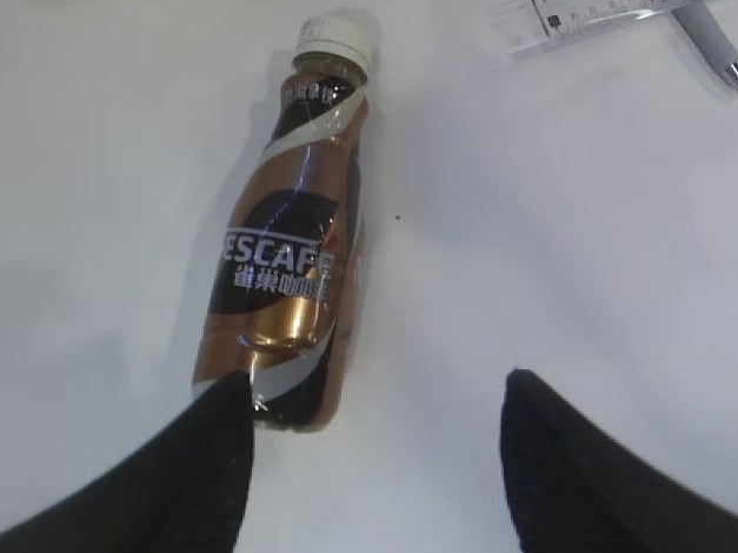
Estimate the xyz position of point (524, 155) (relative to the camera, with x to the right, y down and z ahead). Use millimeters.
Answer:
(73, -57, 271)

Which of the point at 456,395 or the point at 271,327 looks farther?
the point at 456,395

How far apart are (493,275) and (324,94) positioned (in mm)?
110

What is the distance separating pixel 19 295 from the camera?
26.8 centimetres

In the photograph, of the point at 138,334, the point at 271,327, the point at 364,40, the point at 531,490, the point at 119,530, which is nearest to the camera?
the point at 119,530

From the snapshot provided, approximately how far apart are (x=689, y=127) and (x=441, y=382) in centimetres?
16.6

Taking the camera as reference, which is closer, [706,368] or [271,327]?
[271,327]

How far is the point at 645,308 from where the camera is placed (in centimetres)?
26.3

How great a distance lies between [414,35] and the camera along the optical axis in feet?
0.914

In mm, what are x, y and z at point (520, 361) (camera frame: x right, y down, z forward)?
(68, 38, 262)

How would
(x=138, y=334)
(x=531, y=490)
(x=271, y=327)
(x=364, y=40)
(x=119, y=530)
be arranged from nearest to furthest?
(x=119, y=530)
(x=531, y=490)
(x=271, y=327)
(x=364, y=40)
(x=138, y=334)

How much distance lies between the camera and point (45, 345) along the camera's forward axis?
26.6 cm

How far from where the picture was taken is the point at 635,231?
0.267m

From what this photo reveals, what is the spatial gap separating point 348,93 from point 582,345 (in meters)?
0.150

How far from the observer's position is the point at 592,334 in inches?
10.34

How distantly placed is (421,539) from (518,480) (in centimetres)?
16.5

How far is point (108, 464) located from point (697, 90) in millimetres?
320

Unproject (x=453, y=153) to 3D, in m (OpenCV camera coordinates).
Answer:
(0.040, -0.058, 0.272)

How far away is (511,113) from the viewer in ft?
0.898

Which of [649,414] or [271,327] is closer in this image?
[271,327]

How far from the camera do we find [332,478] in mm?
258

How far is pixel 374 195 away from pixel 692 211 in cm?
14.6

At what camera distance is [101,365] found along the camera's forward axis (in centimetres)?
26.5
